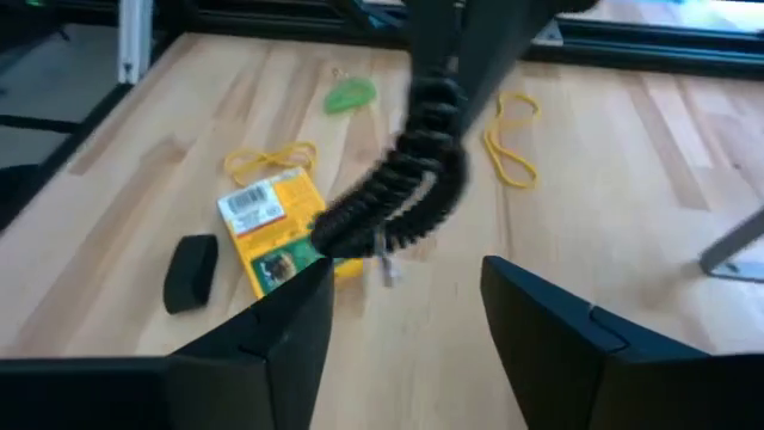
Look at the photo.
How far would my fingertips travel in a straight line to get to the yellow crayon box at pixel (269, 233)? 19.0 centimetres
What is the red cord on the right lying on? The cord on the right is yellow, not red, and it lies on the wooden tabletop.
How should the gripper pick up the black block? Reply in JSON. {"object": "black block", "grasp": "close the fingers across its narrow sides", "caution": "avoid bumping the yellow box beside it"}
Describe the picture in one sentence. A wrist camera looks down past dark gripper fingers at a wooden tabletop with a yellow box, a black block, yellow loops of cord and a green object, while a blurry dark object hangs in the foreground.
